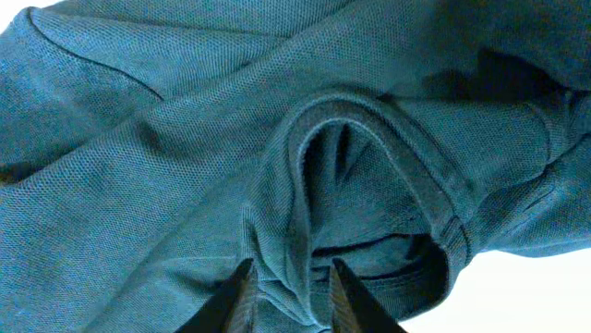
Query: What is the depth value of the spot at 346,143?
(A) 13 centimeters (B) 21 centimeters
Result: A
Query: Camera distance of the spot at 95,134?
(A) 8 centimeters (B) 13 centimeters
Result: B
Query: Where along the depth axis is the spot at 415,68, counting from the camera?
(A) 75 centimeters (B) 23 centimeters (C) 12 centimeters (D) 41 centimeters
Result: C
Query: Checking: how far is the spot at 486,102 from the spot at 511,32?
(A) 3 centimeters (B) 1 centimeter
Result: A
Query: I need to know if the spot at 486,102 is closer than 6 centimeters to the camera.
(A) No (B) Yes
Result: A
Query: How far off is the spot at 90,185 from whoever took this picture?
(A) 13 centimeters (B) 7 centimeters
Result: A
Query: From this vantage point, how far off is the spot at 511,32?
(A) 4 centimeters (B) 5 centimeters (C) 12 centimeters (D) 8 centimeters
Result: C
